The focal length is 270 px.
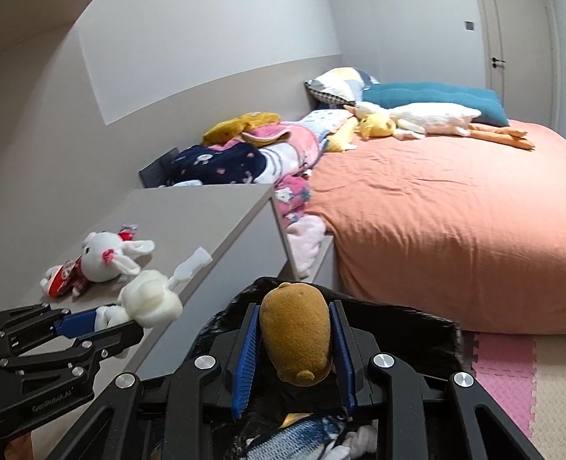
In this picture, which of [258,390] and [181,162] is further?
[181,162]

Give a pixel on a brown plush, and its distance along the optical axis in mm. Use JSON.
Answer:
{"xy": [295, 335], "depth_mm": 95}

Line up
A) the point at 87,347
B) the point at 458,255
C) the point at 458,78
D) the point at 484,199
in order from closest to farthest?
the point at 87,347
the point at 458,255
the point at 484,199
the point at 458,78

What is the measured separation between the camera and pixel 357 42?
220.3 cm

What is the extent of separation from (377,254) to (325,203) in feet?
0.822

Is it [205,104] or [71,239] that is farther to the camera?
[205,104]

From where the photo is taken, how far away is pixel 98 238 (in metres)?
0.346

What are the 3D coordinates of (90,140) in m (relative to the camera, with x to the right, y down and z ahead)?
(-0.529, -0.251, 0.571)

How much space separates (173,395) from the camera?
60 mm

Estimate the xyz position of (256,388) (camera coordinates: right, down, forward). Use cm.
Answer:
(-5.5, 30.5, 45.6)

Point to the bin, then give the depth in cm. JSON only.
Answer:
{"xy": [439, 335], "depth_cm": 26.5}

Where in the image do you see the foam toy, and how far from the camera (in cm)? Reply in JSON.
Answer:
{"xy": [149, 295], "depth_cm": 16.3}

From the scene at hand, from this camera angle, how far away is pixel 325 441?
310 mm

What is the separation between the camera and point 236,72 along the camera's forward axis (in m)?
1.064

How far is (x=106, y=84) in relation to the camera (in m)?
0.568

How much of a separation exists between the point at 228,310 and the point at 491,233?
0.770 meters

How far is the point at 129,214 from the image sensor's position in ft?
1.887

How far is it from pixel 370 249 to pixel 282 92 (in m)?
1.094

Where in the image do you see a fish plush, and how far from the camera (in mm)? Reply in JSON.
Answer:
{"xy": [290, 444], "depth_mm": 304}

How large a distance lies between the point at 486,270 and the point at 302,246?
0.581m

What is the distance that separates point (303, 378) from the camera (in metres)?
0.089
